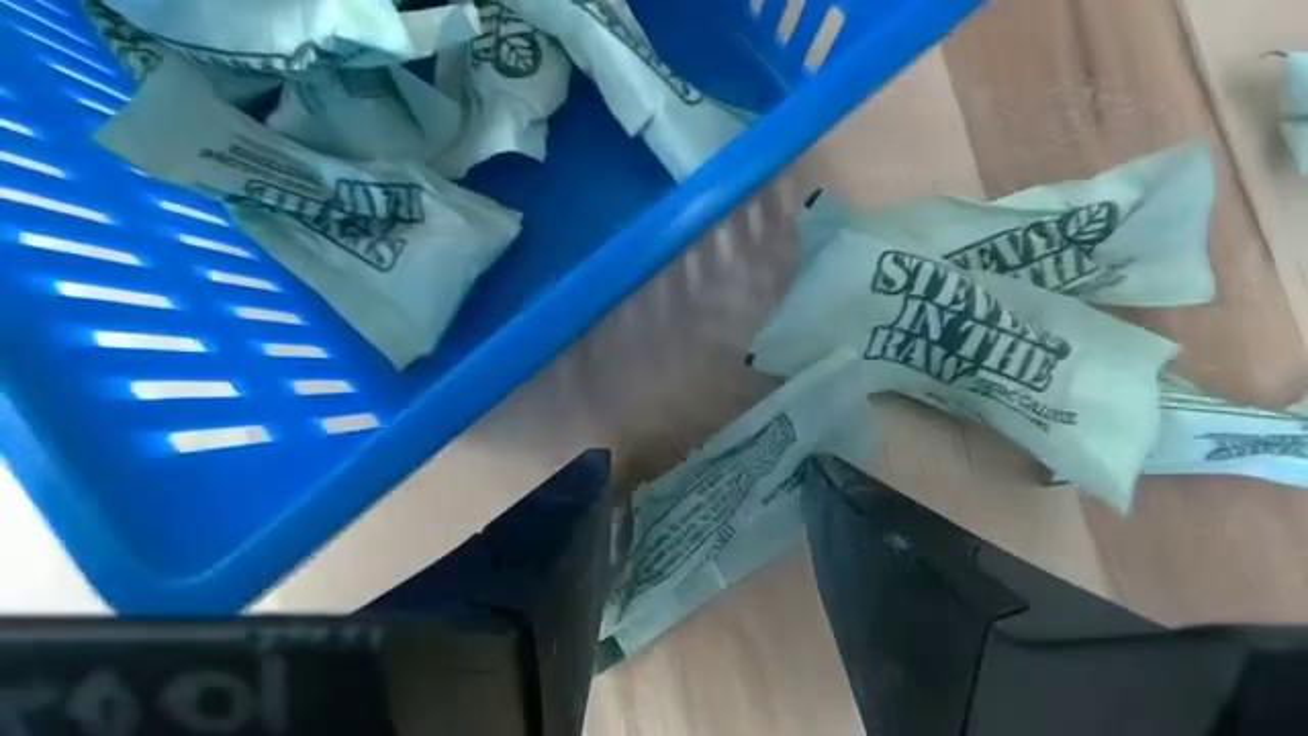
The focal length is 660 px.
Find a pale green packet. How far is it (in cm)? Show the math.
Pixel: (988, 346)
Endpoints: (794, 285), (1157, 428)
Apparent span = √((1157 − 794)² + (428 − 285)²) = 390 px
True span ≈ 5.7 cm
Depth = focal length × true span ÷ apparent span = 660 × 5.7 ÷ 390 = 9.6 cm
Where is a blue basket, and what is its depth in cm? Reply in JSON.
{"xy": [215, 426], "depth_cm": 7.4}
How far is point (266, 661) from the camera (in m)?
0.036
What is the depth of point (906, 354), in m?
0.099
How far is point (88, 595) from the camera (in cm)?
11.3
